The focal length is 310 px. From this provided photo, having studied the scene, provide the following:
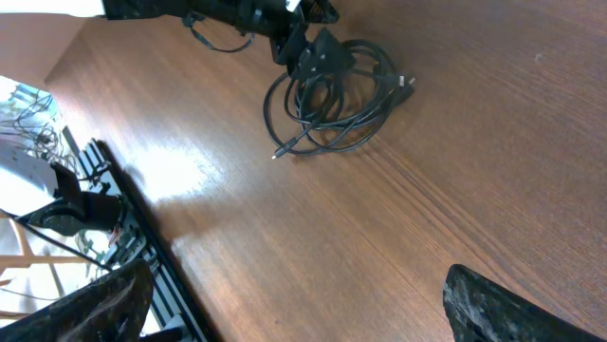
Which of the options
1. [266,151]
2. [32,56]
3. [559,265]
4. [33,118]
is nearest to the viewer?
[559,265]

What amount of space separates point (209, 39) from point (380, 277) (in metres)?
0.521

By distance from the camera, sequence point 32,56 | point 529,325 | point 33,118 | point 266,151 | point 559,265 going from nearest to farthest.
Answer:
point 529,325 → point 559,265 → point 266,151 → point 32,56 → point 33,118

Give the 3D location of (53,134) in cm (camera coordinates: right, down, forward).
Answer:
(-189.2, -26.8, 233.0)

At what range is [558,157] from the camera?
1.064ft

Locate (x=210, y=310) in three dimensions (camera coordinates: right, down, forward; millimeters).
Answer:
(-135, 208, 455)

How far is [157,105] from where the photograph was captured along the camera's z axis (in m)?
0.610

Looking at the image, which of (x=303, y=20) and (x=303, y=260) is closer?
(x=303, y=20)

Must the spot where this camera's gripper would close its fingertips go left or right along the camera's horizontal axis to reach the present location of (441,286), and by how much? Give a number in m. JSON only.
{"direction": "right", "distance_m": 0.156}

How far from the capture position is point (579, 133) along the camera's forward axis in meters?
0.322

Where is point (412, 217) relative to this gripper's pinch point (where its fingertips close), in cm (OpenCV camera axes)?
(13.3, 2.2, 27.5)

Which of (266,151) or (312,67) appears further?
(266,151)

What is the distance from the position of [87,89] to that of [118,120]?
0.546ft

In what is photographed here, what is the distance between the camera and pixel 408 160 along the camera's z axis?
0.387m

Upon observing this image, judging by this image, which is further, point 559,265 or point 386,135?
point 386,135

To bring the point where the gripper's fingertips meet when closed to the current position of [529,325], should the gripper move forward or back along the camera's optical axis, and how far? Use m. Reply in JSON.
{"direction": "back", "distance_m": 0.033}

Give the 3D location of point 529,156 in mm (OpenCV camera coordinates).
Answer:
(251, -15, 335)

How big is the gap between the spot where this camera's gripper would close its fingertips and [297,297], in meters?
0.337

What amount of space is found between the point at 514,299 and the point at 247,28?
13.52 inches

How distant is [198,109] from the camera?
561 mm

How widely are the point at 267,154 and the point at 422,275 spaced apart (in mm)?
269

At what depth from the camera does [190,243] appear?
0.498 meters

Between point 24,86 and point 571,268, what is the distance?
119.53 inches

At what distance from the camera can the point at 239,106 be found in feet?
1.714

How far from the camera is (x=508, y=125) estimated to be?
13.80 inches

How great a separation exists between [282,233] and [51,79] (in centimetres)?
81.4

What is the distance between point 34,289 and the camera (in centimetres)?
191.4
